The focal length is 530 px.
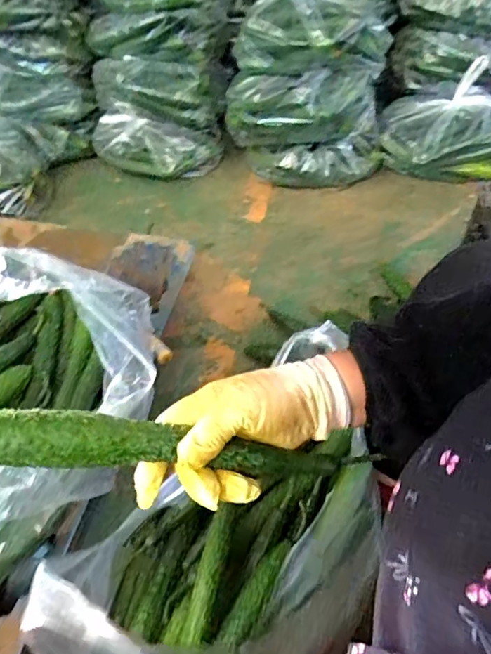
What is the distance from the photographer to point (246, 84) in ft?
4.209

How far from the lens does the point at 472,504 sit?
22.3 centimetres

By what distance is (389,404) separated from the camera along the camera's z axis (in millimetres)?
384

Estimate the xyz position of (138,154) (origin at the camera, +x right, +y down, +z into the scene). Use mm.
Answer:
(-289, -468, 1407)

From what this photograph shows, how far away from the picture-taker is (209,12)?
132.8cm

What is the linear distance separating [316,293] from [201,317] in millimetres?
259

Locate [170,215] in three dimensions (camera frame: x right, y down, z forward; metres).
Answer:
(-0.198, -0.295, 1.376)

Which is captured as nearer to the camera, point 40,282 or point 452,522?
point 452,522

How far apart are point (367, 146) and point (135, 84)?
0.623m

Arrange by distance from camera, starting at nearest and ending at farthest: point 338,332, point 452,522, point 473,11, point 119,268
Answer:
point 452,522, point 338,332, point 119,268, point 473,11

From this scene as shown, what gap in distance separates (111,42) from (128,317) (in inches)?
34.03

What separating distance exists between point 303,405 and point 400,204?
1098 mm

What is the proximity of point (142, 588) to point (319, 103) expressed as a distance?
3.476 ft

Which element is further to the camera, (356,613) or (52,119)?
(52,119)

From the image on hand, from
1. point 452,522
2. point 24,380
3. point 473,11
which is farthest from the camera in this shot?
point 473,11

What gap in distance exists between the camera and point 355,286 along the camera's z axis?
1.174 meters

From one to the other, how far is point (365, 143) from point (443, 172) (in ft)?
0.699

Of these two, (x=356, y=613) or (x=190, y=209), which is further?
(x=190, y=209)

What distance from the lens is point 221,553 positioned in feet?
2.006

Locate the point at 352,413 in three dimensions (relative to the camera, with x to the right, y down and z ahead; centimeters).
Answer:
(8.0, 6.5, 39.7)

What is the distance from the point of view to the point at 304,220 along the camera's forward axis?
1.330 m

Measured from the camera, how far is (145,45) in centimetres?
132.6

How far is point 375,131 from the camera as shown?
1.381 m
